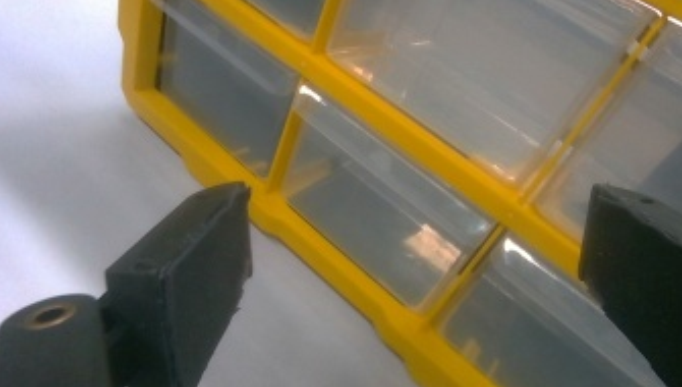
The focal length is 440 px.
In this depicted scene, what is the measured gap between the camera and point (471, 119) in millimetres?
187

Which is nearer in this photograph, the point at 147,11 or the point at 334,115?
the point at 334,115

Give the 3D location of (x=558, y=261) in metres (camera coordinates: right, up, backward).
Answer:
(0.089, -0.028, -0.175)

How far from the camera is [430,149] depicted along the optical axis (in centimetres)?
19.4

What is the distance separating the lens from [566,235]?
0.17 metres

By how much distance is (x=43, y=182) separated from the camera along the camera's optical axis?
25.9 centimetres

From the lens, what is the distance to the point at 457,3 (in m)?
0.17

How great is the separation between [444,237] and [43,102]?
0.902ft

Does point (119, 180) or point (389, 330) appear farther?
point (119, 180)

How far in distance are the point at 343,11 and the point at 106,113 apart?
200 mm

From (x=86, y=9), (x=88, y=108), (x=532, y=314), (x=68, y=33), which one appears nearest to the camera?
(x=532, y=314)

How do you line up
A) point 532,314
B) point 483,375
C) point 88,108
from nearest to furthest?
point 532,314 → point 483,375 → point 88,108

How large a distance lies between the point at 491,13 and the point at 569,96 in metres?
0.04

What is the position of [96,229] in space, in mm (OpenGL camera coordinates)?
(-130, -19, -247)

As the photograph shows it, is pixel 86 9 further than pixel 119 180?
Yes

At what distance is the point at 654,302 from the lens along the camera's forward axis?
0.241 feet

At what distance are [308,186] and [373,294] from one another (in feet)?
0.23

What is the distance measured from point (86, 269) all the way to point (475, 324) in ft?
0.64

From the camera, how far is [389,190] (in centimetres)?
22.5

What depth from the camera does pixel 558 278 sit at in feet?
0.58

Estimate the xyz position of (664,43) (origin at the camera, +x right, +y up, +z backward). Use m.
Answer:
(0.101, 0.047, -0.129)

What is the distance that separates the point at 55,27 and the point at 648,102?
16.54 inches

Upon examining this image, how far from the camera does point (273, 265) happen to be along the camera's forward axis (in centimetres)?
26.8
